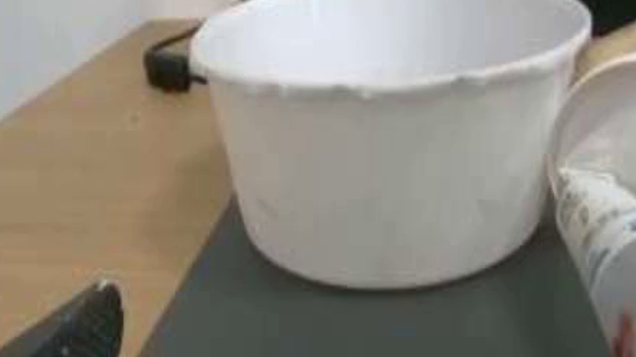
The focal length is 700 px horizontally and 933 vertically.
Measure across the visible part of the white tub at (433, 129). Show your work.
True span ≈ 16.6 cm
Edges: (220, 129), (549, 129)
Span in the image = 549 − 220 = 329 px
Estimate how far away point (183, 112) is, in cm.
61.4
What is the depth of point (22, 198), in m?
0.497
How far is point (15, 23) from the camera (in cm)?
93.5
